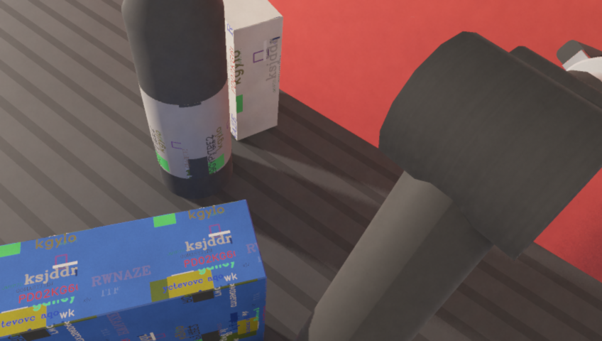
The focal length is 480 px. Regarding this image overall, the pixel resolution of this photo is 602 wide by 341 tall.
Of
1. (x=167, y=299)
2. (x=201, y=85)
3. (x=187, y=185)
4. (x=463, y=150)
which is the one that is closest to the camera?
(x=463, y=150)

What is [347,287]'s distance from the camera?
265 millimetres

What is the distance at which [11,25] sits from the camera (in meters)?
0.75

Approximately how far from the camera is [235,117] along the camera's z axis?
2.003 ft

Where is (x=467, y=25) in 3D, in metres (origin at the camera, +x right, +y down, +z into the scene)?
(0.234, -0.204, 0.680)

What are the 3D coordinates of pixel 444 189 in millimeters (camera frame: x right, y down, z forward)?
(63, 8, 214)

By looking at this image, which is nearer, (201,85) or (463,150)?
(463,150)

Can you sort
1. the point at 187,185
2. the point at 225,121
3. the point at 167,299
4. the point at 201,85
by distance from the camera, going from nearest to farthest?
the point at 167,299 < the point at 201,85 < the point at 225,121 < the point at 187,185

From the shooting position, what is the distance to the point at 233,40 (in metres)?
0.52

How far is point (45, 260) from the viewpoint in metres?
0.30

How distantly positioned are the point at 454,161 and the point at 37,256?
0.25 metres

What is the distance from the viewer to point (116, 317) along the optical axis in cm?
28.5

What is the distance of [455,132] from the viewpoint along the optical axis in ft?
0.66

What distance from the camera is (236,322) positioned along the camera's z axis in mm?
343

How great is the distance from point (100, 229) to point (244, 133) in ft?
1.12

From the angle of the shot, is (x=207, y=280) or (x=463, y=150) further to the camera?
(x=207, y=280)

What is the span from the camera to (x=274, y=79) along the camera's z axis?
59.4 centimetres

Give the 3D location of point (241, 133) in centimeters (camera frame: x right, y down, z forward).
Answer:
(-7.9, -4.8, 63.5)

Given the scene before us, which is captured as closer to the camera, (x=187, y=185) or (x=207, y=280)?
(x=207, y=280)

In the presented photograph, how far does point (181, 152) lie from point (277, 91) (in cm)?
16.2

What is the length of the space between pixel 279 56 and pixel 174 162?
0.17 m

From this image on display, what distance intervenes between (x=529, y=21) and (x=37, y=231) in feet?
2.12

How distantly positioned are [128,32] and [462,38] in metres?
0.31
